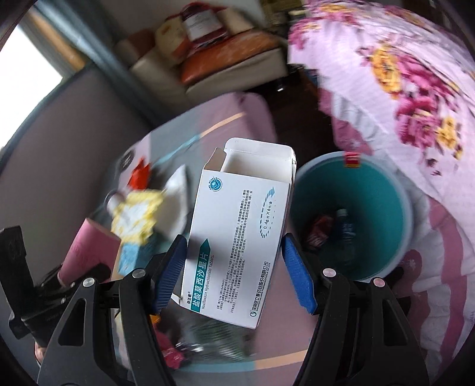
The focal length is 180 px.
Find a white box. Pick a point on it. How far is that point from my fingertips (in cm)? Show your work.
Where the fingertips would meet: at (236, 242), depth ≈ 12.9 cm
White box: at (246, 183), depth ≈ 11.6 cm
Ahead = object depth - fingertip depth = 11.6 - 12.9 = -1.3 cm
Right of the fingertips ≈ 0.6 cm
Down from the fingertips ≈ -4.2 cm
Distance = sqrt(ahead^2 + right^2 + down^2) = sqrt((-1.3)^2 + 0.6^2 + (-4.2)^2) = 4.4 cm
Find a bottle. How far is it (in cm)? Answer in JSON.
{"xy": [343, 225], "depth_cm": 39.3}
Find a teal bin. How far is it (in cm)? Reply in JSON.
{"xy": [375, 199], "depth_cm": 29.9}
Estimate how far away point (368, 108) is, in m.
0.32
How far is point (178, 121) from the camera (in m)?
0.45
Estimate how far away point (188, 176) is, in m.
0.33
